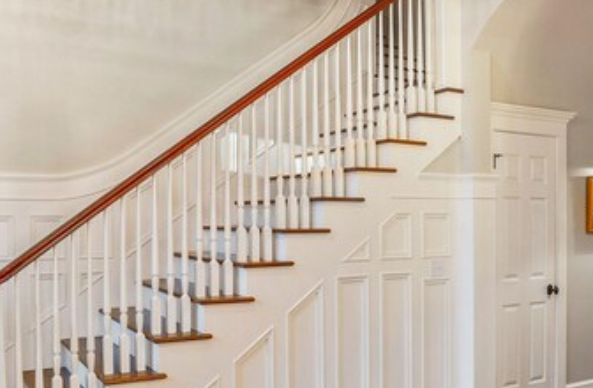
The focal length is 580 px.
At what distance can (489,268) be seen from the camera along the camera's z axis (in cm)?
401

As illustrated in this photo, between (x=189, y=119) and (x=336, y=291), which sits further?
(x=189, y=119)

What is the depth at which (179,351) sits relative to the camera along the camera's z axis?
2.89 meters

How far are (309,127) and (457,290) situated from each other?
166 centimetres

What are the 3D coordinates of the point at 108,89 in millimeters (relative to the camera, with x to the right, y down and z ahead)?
(-1271, -702, 3886)

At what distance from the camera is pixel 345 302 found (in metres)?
3.51

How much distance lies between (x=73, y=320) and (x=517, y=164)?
3276mm

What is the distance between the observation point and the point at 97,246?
368cm

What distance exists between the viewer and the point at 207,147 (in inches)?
162

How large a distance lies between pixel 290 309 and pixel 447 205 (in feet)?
4.57

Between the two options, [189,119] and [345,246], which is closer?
[345,246]

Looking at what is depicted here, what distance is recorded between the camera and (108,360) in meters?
2.91

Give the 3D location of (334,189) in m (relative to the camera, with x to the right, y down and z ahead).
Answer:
(0.22, -0.02, 3.58)

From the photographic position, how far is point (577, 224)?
472cm

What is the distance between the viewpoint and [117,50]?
3.93 m

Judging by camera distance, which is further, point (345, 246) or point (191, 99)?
point (191, 99)

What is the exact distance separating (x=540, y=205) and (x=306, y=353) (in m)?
2.30

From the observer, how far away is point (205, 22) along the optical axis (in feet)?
14.2

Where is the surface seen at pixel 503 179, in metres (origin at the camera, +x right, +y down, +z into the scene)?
(1.47, -0.10, 4.36)

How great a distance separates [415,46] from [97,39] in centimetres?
243

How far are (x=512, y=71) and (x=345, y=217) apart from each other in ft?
5.71
